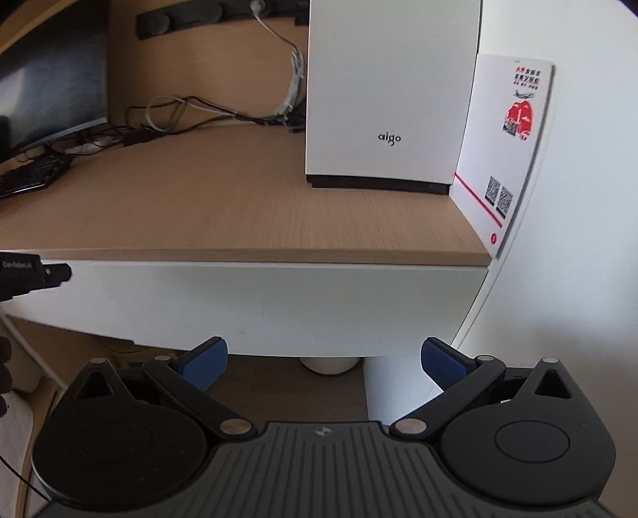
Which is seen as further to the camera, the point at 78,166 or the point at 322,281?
the point at 78,166

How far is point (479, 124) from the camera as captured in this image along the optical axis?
30.3 cm

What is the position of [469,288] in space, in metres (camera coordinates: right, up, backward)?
(0.164, -0.019, -0.309)

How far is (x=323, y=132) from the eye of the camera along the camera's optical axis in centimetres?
33.8

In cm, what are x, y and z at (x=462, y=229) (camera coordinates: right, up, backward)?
(16.1, 4.9, -32.0)

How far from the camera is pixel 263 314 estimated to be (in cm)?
33.1

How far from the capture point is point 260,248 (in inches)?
10.82

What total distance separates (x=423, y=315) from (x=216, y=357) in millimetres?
273

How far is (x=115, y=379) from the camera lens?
0.212 ft

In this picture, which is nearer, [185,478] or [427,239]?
[185,478]

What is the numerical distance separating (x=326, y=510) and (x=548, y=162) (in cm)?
29.0

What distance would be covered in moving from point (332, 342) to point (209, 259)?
0.585 ft

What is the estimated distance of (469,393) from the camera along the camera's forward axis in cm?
6.8

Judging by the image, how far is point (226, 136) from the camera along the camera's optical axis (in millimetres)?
619

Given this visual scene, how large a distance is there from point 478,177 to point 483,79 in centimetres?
13.2

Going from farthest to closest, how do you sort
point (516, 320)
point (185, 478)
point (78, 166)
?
point (78, 166) > point (516, 320) > point (185, 478)

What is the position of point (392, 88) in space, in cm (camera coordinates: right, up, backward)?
(8.1, 21.8, -29.9)

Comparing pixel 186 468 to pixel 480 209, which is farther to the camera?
pixel 480 209

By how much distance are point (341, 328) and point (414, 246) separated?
13.0 cm

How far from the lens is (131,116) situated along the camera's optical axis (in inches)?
25.90

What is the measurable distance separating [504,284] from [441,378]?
22.9 cm

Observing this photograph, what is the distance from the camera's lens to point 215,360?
0.115m

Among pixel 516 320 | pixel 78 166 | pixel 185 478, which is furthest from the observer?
pixel 78 166
